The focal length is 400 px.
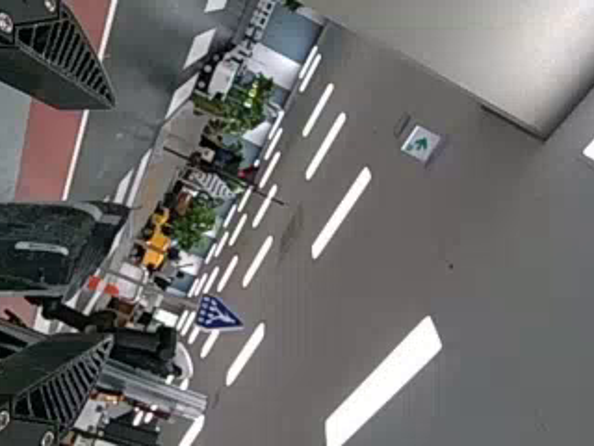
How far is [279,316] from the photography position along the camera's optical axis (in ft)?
17.06

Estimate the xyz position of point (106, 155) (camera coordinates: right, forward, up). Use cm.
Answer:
(-211.1, 426.6, 75.3)

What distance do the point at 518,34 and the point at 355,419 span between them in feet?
8.10

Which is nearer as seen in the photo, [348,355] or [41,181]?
[41,181]

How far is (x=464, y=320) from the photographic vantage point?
2.26 metres

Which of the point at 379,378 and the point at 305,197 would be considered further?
the point at 305,197

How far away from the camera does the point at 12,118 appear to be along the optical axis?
6.842 feet

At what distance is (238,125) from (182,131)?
53.60 inches

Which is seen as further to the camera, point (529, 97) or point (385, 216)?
point (385, 216)

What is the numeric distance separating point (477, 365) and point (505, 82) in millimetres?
1432

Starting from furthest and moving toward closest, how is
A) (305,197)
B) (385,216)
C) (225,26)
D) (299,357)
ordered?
(225,26) → (305,197) → (299,357) → (385,216)

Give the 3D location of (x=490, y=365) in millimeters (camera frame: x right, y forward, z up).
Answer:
(908, 1977, -671)

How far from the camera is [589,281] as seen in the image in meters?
1.73

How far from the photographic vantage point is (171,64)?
5.46 meters

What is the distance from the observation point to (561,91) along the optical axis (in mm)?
2174

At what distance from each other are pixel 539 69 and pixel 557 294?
112.3 centimetres

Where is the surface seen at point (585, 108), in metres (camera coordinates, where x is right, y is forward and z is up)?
(1.443, 2.143, 0.576)

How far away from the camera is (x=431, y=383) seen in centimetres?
228.1

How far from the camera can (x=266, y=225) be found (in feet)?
27.12

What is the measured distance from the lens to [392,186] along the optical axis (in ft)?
12.62

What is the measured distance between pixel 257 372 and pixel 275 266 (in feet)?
6.25

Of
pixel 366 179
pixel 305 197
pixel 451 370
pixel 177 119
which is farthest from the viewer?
pixel 177 119

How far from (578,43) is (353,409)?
98.71 inches
